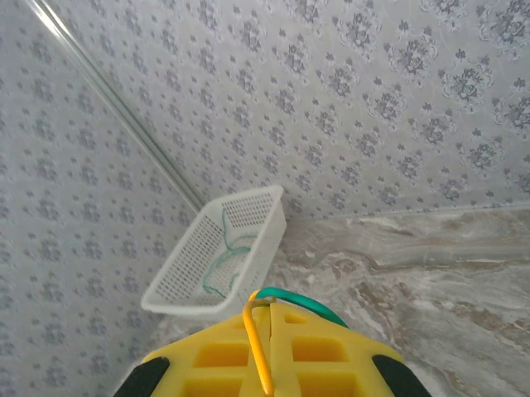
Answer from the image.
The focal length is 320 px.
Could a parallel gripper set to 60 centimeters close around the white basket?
Yes.

